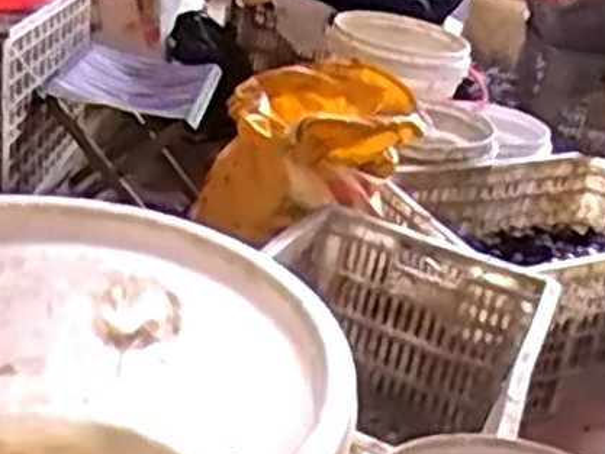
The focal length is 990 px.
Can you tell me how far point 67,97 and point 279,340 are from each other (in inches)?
44.94

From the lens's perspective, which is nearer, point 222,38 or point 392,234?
point 392,234

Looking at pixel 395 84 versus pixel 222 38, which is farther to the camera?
pixel 222 38

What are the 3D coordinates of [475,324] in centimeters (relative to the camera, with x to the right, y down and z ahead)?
(24.3, 13.7, 141.4)

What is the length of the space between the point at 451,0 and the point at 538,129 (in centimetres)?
62.9

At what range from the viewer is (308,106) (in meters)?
1.666

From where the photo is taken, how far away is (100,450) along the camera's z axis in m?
0.939

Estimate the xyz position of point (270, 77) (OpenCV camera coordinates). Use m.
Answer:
(-0.054, -0.253, 1.675)

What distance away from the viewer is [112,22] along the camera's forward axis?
2.318 metres

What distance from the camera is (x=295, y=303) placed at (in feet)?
2.571

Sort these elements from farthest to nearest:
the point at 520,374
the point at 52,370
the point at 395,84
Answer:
the point at 395,84, the point at 520,374, the point at 52,370

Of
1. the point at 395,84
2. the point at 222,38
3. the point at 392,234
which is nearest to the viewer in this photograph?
the point at 392,234

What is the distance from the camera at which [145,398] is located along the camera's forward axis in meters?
0.927

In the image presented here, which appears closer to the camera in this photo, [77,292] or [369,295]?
[77,292]

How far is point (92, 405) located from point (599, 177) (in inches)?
48.99

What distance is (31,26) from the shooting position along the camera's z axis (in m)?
1.667

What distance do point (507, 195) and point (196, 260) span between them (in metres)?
1.061

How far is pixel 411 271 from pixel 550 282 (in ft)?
0.634

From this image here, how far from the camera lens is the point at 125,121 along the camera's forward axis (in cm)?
184.9

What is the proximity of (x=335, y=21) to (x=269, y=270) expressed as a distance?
1.478m

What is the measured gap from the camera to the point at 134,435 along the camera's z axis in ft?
3.066

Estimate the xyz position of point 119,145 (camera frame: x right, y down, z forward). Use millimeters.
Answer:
(-341, -152, 1840)

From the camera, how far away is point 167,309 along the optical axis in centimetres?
89.9
